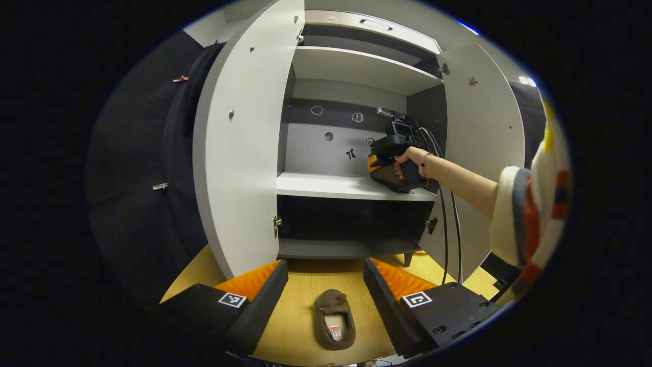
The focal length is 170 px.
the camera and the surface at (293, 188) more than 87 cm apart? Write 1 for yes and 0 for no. 0
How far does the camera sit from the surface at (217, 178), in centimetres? 12.5
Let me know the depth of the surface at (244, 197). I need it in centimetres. 19.1
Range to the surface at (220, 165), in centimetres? 12.9
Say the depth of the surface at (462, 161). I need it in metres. 0.313
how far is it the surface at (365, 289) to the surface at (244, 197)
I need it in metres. 0.462
